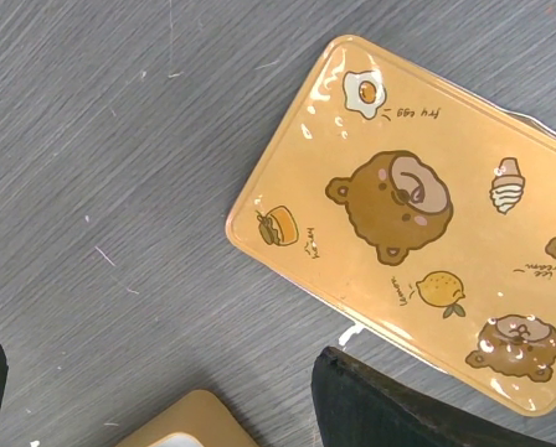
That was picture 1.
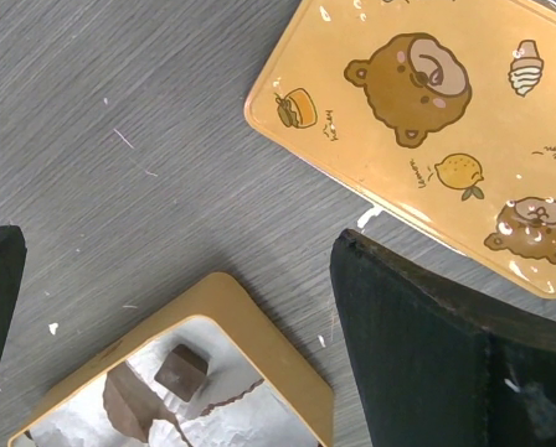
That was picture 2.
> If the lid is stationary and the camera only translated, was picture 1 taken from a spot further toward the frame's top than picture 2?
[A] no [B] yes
B
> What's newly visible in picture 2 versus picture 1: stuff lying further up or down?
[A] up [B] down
B
